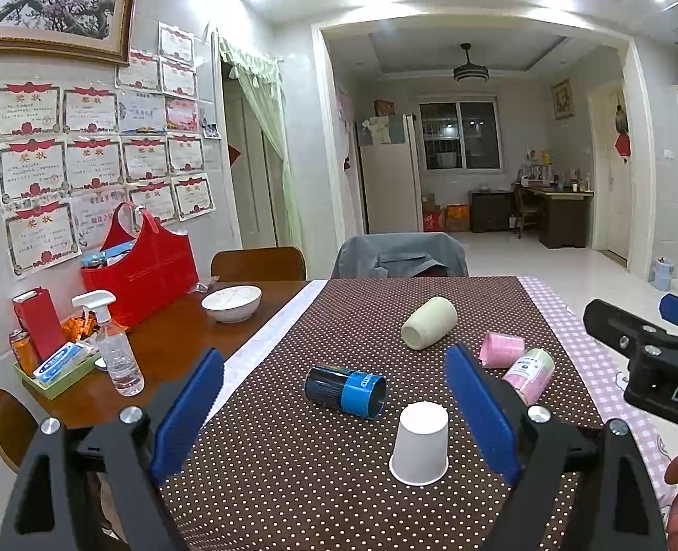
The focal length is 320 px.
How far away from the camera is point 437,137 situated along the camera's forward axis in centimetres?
462.4

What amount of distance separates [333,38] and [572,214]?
339.3 centimetres

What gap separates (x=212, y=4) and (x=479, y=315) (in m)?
2.18

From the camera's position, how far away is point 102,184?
859mm

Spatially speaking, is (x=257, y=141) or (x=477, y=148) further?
(x=477, y=148)

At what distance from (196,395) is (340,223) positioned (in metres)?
2.58

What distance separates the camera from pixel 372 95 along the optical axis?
433.0cm

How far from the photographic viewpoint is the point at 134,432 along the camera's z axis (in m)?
0.06

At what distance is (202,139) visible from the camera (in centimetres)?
142.2

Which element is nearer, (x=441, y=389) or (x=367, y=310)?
(x=441, y=389)

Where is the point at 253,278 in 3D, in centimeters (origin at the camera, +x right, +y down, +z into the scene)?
(-34.9, 1.4, 126.1)

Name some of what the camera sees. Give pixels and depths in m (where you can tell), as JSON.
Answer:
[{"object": "white bowl", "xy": [231, 302]}, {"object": "blue can", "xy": [346, 391], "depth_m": 0.419}, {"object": "small pink cup", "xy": [501, 348], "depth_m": 0.466}, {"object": "cream cup", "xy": [429, 323], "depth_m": 0.572}, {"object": "brown dotted tablecloth", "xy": [310, 501], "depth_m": 0.297}, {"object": "white paper cup", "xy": [419, 443], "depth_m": 0.291}]

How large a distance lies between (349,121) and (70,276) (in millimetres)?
3254

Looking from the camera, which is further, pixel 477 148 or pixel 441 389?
pixel 477 148

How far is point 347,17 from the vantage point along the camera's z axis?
2002 mm

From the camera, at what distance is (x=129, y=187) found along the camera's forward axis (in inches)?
39.06

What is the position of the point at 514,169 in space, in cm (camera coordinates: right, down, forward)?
(285.9, -169.5, 435.7)

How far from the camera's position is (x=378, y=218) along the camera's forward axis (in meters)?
4.08
